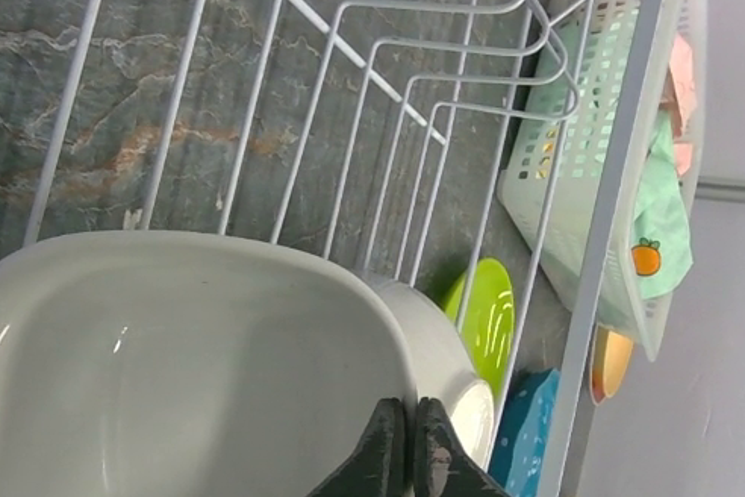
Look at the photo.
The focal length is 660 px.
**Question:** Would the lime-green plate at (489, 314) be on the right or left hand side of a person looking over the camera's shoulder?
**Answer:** right

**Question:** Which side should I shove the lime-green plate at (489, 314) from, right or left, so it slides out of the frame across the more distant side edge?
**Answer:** right

